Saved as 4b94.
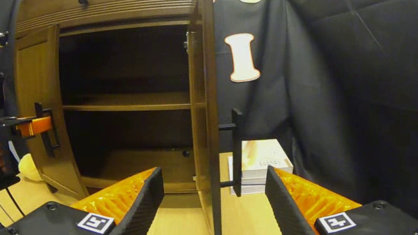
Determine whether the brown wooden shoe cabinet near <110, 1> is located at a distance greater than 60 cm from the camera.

No.

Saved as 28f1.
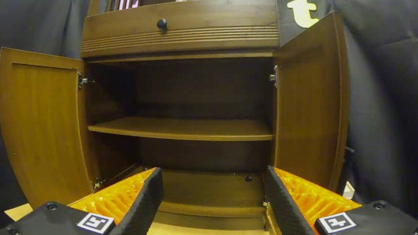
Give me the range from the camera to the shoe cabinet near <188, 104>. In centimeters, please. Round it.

88 cm.

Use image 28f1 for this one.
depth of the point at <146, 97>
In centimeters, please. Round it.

88 cm.

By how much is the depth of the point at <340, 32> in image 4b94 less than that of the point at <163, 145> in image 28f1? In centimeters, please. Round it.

29 cm.

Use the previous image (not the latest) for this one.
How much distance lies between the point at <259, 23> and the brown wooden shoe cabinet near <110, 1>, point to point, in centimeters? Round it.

100 cm.

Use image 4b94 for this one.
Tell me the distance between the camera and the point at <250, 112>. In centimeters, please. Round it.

125 cm.

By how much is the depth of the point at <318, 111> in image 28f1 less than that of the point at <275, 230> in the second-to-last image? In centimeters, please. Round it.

23 cm.

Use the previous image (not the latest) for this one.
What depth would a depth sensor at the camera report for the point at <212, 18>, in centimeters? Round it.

17 cm.

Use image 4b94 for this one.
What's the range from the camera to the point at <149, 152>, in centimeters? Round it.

88 cm.

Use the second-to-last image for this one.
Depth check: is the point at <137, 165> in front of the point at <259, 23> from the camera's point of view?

Yes.

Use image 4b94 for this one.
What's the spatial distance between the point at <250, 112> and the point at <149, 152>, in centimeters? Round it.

67 cm.

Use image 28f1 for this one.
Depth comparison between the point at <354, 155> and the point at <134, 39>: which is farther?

The point at <354, 155>.

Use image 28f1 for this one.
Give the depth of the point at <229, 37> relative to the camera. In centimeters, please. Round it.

45 cm.

